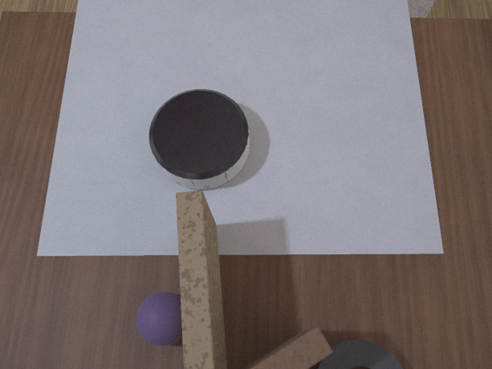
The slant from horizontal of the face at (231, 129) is 0 deg.
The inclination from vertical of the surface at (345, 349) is 90 deg.
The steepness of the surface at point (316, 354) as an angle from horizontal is 0 deg.
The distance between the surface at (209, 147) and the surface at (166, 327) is 14.5 centimeters.
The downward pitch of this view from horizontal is 71 deg.
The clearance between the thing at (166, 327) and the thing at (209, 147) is 9.0 centimeters.
